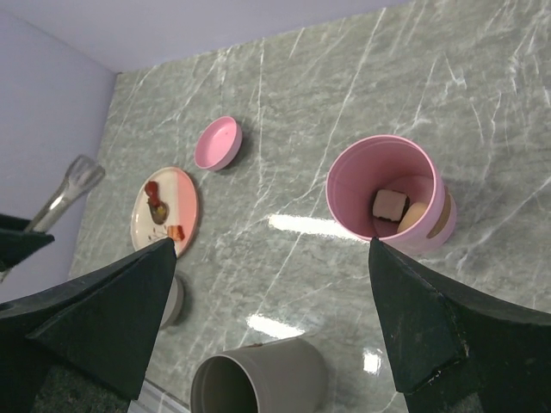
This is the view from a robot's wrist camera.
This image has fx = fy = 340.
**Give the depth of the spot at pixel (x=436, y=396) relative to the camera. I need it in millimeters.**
Its depth is about 84 millimeters.

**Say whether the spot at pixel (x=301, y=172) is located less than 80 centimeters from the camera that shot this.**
Yes

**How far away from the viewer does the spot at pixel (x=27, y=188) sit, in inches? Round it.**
Its depth is about 33 inches.

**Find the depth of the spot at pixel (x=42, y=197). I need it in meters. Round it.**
Approximately 0.87 meters.

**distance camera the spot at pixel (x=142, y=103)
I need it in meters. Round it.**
Maybe 0.87 meters.

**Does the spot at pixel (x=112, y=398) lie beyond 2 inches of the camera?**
Yes

